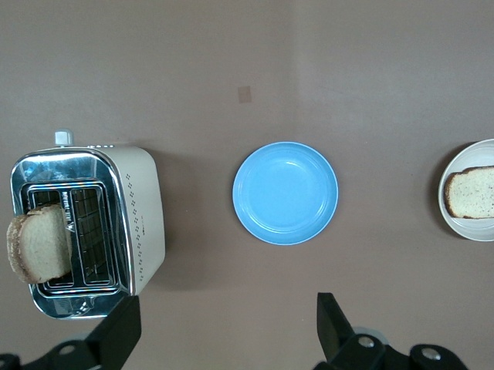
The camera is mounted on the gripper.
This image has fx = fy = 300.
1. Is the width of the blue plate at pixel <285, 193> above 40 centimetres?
no
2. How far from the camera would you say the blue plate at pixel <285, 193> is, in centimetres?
58.1 centimetres
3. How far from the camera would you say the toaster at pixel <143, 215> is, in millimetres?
473 millimetres
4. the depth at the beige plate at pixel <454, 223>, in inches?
22.8 inches
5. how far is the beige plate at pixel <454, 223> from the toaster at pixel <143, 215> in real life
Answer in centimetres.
57.8 centimetres
